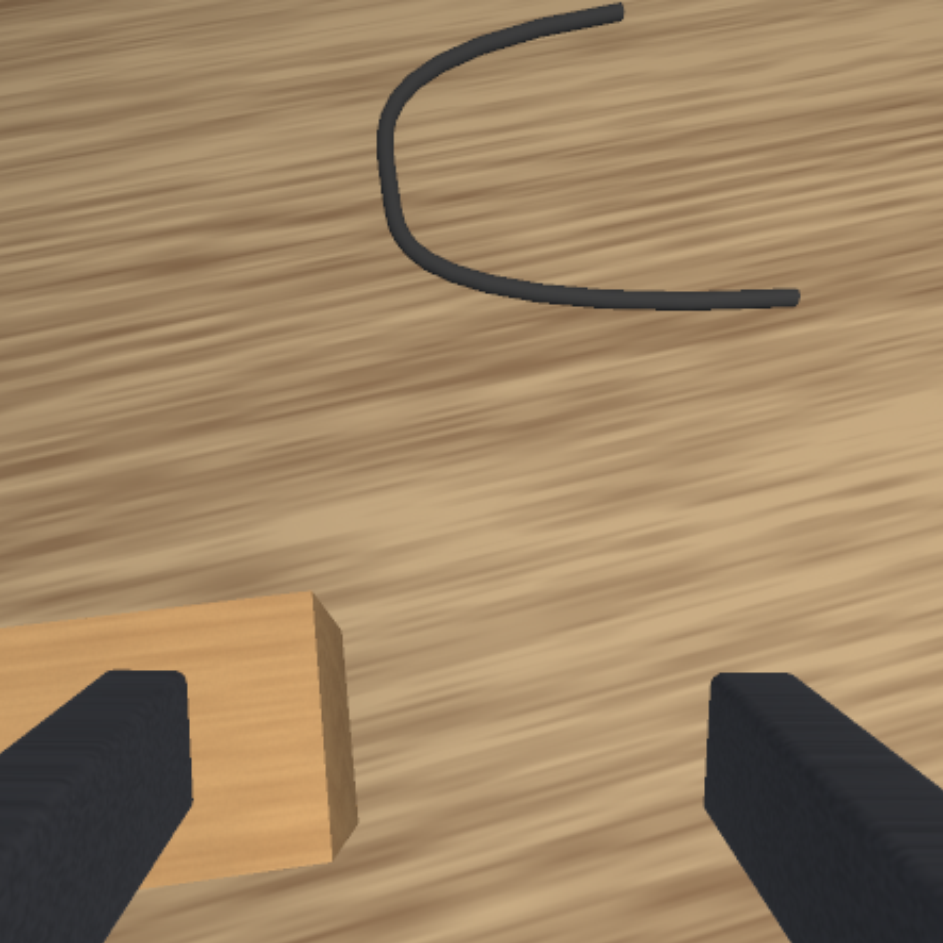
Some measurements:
point <288, 275> in-plane gripper correction (millimetres):
53 to the left, 97 up
point <633, 58> in-plane gripper correction (millimetres):
70 to the right, 184 up
tool tip to the block at <233, 720> along axis (millimetres):
24
lateral gap from the fingertips to the block at <233, 720> (millimetres):
42 to the left
approach-axis distance from the jaw tips to point <633, 58> (millimetres):
186
point <288, 275> along-axis offset from the jaw tips (millimetres):
139
